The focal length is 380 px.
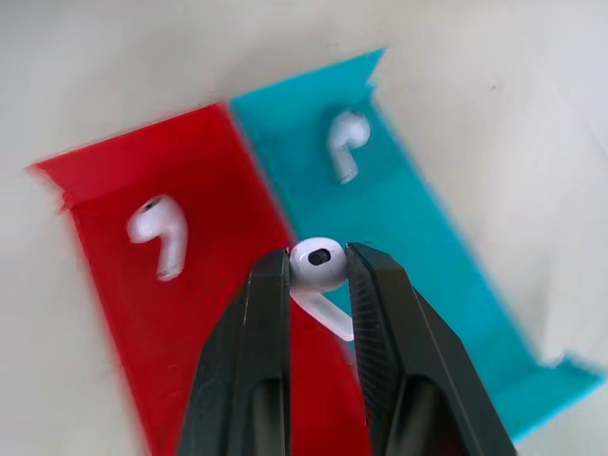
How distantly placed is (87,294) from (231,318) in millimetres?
131

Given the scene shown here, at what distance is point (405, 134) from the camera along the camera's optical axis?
0.215 m

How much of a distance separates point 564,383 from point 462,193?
0.332 feet

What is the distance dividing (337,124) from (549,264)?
0.450ft

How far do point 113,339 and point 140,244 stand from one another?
44 mm

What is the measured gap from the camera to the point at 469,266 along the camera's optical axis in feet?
0.634

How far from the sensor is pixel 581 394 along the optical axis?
146 mm

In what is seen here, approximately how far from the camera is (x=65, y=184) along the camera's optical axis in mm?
177

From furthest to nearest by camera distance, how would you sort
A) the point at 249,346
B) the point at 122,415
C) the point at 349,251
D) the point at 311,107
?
the point at 311,107 → the point at 122,415 → the point at 349,251 → the point at 249,346

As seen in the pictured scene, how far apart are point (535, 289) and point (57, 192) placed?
0.813 ft

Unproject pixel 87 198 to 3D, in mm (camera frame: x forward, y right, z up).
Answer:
(182, -104, 14)

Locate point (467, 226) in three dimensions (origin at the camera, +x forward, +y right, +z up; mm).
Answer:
(200, 91, 0)

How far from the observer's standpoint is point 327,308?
11.6cm

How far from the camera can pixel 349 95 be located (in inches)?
8.45

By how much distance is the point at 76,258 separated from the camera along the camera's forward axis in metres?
0.173

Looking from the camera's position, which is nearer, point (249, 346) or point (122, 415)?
point (249, 346)

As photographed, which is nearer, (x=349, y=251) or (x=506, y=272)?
(x=349, y=251)

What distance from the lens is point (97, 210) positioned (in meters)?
0.181

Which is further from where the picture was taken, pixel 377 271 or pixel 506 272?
pixel 506 272

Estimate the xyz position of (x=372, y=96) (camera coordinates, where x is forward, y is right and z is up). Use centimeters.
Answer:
(22.3, 4.4, 7.8)

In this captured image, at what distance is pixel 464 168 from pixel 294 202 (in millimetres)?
100

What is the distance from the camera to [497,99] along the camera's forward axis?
233mm

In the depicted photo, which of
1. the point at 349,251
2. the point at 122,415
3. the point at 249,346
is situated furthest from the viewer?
the point at 122,415
